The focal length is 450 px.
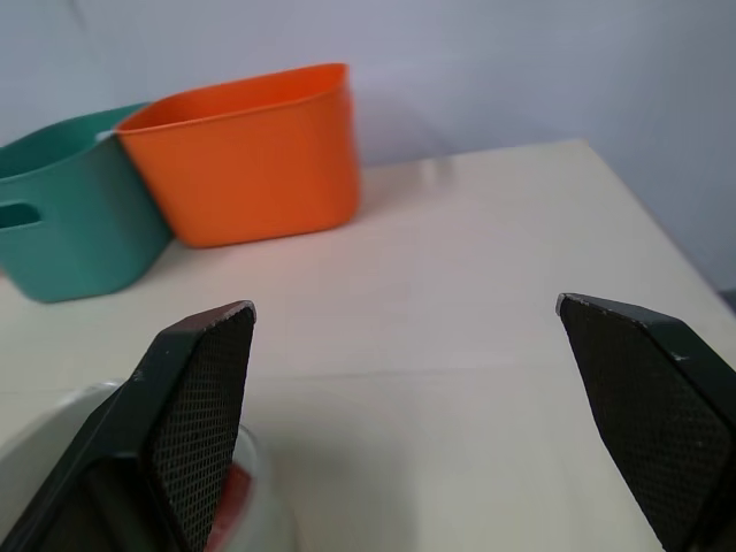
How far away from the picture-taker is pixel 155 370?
66 mm

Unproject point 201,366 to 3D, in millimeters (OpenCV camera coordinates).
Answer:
(-26, 14, 71)

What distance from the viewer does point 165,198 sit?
50.6cm

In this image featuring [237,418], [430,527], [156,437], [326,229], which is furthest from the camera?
[326,229]

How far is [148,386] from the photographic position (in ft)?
0.207

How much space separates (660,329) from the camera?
0.236 feet

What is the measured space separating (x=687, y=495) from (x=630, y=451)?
1.3 cm

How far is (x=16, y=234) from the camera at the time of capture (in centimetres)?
45.9

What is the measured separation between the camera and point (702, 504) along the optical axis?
6.1 centimetres

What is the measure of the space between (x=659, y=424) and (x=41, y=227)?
0.549m

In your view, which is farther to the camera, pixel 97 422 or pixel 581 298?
pixel 581 298

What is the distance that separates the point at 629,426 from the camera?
0.076m

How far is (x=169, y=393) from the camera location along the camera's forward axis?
0.203 ft

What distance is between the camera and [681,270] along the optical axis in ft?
1.155

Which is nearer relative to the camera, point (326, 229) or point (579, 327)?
point (579, 327)

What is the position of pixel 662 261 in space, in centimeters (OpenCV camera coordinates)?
(24.5, -1.2, 36.6)

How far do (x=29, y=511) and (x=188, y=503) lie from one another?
19mm

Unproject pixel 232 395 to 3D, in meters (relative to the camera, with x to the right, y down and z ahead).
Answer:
(-0.025, 0.022, 0.084)

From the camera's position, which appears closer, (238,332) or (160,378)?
(160,378)

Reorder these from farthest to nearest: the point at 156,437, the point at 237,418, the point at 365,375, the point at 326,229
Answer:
the point at 326,229, the point at 365,375, the point at 237,418, the point at 156,437

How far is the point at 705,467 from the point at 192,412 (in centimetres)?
7.2
